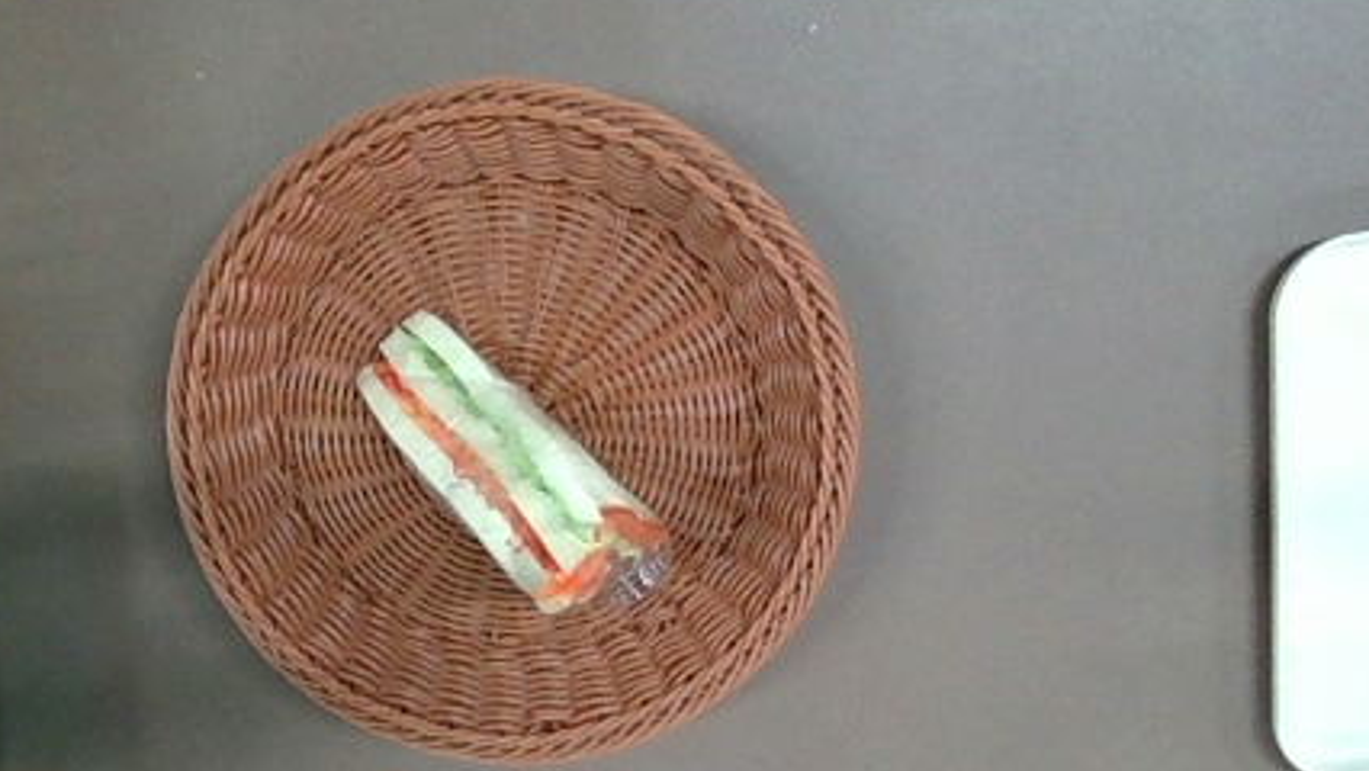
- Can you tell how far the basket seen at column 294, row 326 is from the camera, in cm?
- 55.7 cm
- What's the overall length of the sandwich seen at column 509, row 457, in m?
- 0.162 m
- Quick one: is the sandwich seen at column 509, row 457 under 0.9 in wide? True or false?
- false
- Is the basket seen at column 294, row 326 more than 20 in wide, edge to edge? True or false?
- false
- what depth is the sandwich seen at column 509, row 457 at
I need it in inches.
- 19.2 in
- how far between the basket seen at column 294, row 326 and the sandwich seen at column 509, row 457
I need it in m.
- 0.138 m
